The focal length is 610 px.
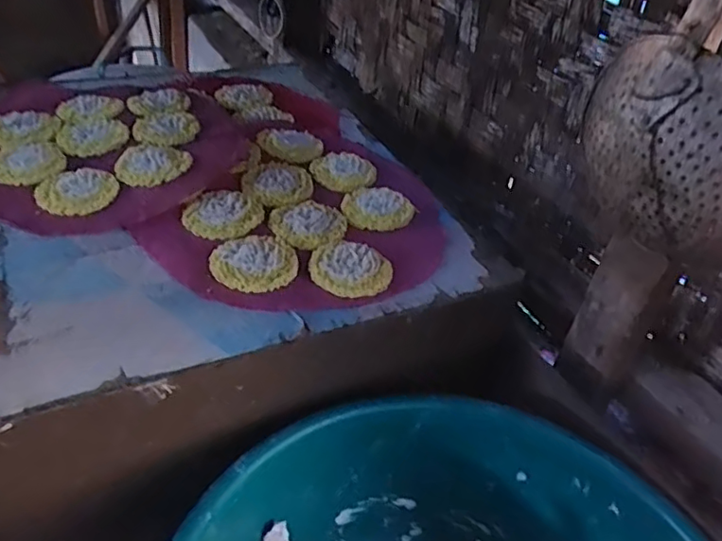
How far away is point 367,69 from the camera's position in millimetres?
1164

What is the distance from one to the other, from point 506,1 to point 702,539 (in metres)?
0.641

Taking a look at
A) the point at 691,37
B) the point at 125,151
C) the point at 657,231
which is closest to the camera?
the point at 691,37

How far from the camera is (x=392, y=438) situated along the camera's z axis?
58.5cm

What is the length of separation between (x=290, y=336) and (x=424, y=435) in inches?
6.80

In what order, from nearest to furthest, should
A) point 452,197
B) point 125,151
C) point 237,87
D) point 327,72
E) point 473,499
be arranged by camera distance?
point 473,499 < point 125,151 < point 237,87 < point 452,197 < point 327,72

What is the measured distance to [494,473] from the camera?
1.950 ft

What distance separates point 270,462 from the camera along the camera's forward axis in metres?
0.510

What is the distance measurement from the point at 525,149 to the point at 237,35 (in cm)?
103.1

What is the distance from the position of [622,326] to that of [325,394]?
290 mm

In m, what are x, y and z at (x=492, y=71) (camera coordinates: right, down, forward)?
(0.182, -0.276, 0.852)

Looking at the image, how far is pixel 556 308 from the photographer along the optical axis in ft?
2.350

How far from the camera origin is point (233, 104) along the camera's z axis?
0.822 meters

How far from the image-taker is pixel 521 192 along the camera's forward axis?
0.878 metres

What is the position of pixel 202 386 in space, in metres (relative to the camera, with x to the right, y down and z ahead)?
(-0.127, 0.092, 0.487)

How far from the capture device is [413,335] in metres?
0.568

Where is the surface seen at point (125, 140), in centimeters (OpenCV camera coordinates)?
(-27.3, -15.1, 70.6)

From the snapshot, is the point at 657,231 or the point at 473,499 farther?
the point at 473,499

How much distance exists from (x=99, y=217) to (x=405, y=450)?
383 millimetres

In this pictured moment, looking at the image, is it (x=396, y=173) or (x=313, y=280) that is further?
(x=396, y=173)

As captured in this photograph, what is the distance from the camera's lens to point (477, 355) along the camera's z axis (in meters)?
0.617

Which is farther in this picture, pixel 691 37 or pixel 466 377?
pixel 466 377

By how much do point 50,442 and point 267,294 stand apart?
0.683 ft
